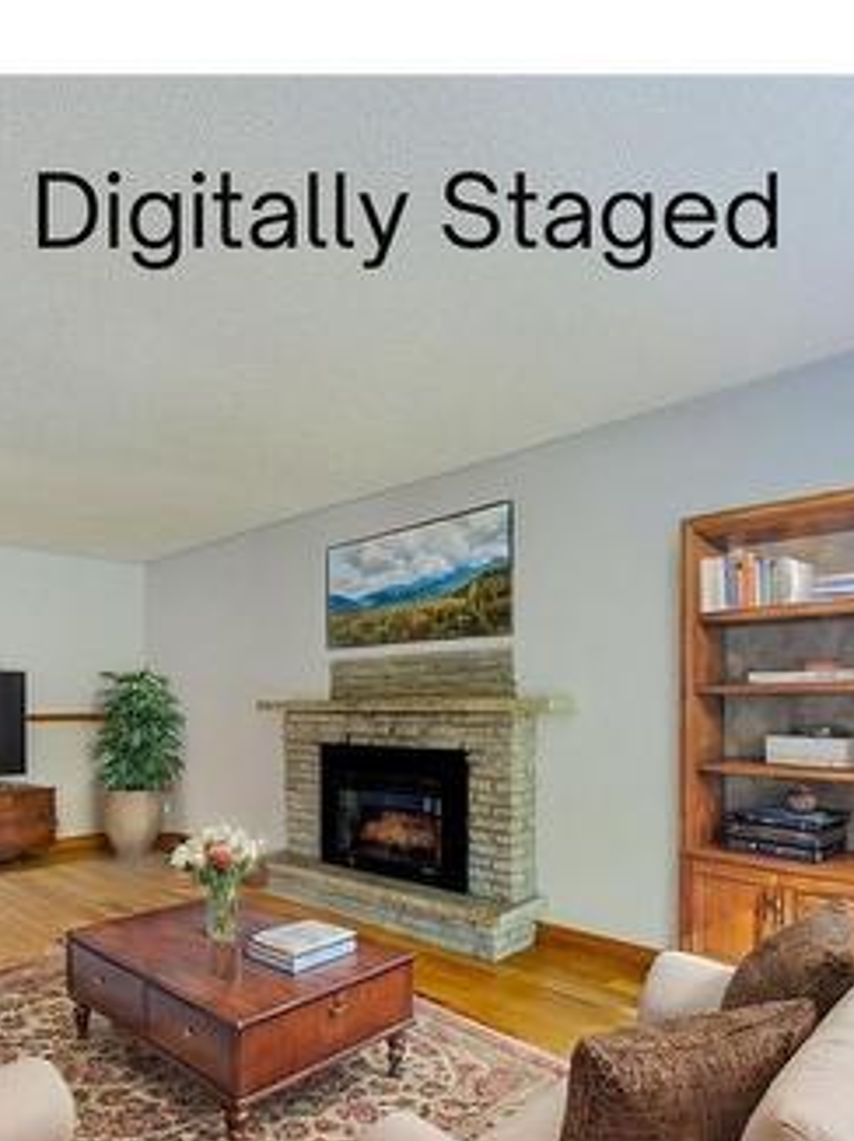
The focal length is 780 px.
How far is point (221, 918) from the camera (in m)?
2.48
